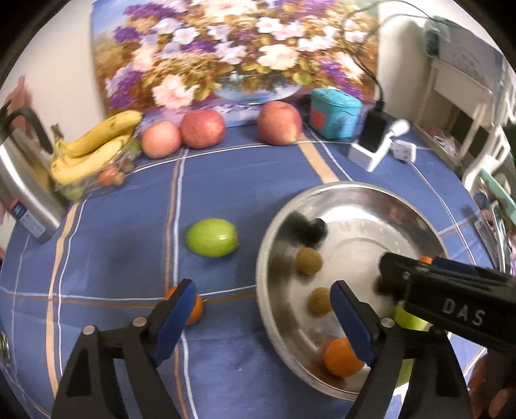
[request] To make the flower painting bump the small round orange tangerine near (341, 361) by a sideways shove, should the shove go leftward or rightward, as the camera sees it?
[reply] rightward
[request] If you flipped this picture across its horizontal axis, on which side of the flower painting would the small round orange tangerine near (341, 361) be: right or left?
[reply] right
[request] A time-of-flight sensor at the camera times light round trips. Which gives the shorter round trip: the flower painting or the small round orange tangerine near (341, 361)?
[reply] the small round orange tangerine
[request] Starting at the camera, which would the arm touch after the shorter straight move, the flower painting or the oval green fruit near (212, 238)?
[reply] the oval green fruit
